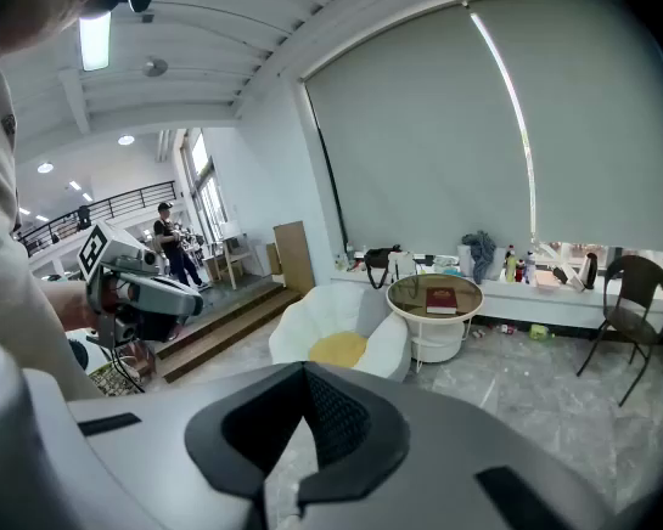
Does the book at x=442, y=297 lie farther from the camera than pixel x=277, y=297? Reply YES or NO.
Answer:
NO
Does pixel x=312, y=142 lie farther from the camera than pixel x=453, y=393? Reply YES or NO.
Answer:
YES
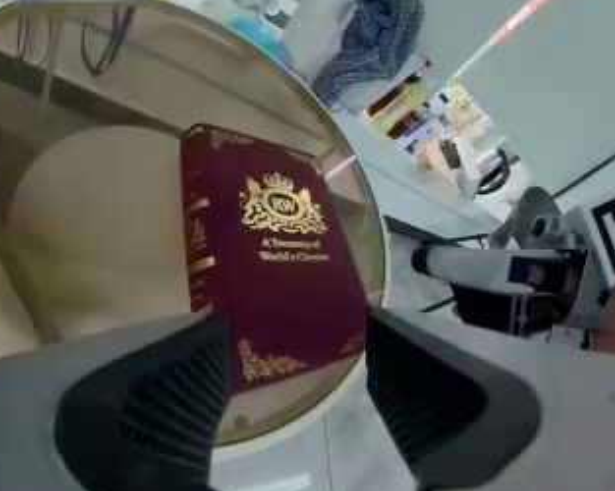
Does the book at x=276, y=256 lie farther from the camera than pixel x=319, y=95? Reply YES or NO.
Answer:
NO
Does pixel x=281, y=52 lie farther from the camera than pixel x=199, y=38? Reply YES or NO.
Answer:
YES
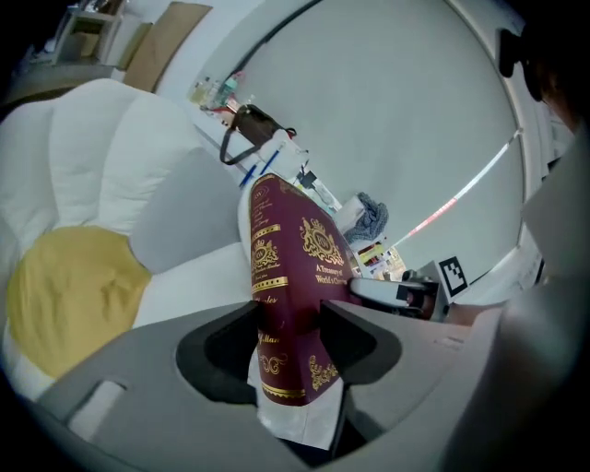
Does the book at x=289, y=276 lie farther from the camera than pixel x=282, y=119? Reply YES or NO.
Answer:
NO
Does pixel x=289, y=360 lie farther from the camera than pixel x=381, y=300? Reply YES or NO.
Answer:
NO
